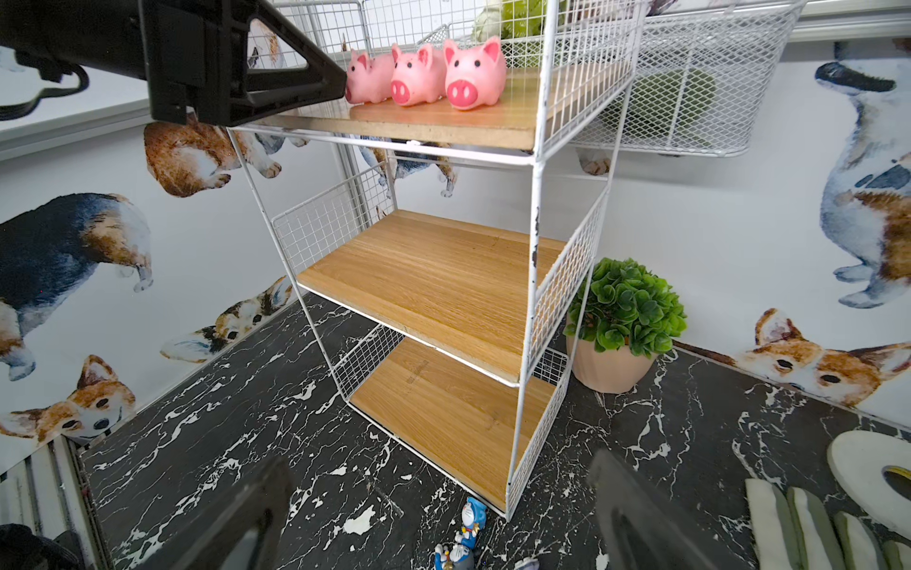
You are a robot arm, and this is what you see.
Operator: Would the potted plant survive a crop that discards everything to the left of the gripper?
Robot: Yes
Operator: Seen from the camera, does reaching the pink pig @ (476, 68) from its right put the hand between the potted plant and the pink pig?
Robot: Yes
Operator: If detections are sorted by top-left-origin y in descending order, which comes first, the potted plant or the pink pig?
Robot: The potted plant
